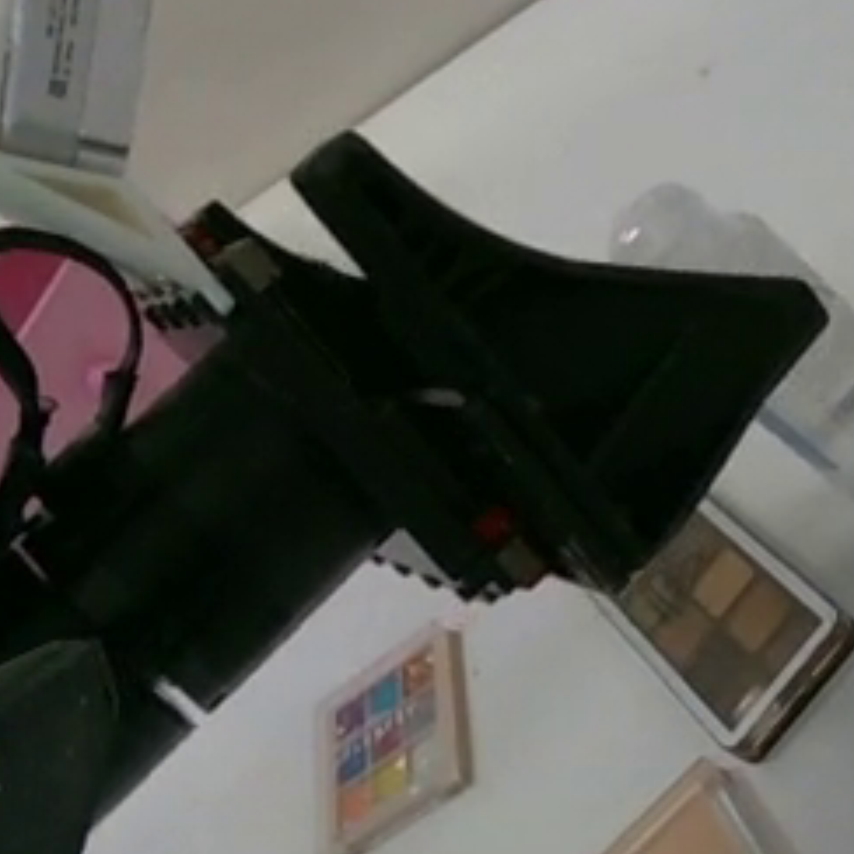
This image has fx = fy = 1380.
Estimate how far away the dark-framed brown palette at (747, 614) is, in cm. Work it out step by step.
Actual span ~ 4.8 cm
Edge pixels: (679, 686), (788, 572)
Span in the image = sqrt((788 - 679)**2 + (686 - 572)**2) = 158 px
Depth = focal length * actual span / span in the image = 1380 * 4.8 / 158 = 41.9 cm
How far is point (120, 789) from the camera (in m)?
0.272
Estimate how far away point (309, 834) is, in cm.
53.2
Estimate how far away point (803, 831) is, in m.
0.372
